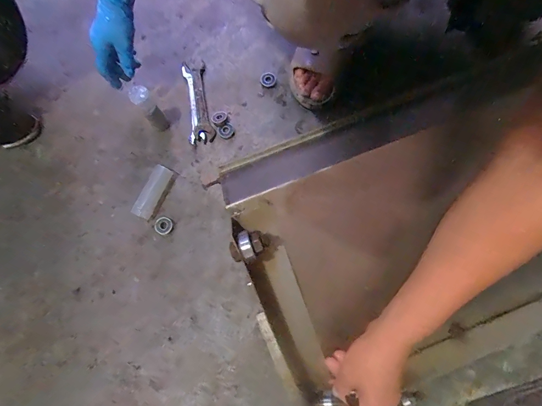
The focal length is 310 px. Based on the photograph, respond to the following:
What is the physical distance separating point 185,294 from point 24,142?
1.472 feet

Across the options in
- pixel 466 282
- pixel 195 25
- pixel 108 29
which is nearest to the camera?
pixel 466 282

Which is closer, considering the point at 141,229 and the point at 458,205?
the point at 458,205

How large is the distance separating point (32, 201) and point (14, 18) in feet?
1.02

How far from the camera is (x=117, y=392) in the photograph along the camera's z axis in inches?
20.55

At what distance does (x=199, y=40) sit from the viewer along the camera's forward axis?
2.144ft

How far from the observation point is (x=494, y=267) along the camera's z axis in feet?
0.90

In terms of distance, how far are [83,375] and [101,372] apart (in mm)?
32

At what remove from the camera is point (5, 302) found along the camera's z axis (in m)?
0.54

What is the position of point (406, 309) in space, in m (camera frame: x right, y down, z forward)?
(0.141, 0.111, 0.324)

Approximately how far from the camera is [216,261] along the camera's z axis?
560 mm

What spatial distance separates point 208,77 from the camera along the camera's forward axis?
2.083ft

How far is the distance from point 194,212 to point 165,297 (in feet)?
0.52

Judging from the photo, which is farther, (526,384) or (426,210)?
(526,384)

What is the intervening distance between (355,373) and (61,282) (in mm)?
520

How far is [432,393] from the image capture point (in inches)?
20.55

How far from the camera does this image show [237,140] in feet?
1.97

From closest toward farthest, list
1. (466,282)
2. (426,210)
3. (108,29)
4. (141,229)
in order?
1. (466,282)
2. (426,210)
3. (108,29)
4. (141,229)

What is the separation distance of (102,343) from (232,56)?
0.60m

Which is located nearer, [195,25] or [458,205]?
[458,205]

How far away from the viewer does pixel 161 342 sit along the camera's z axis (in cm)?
52.2

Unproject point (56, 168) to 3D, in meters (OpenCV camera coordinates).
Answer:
(-0.423, -0.068, 0.606)

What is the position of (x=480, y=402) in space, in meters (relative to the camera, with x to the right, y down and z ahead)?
(0.336, 0.321, 0.497)
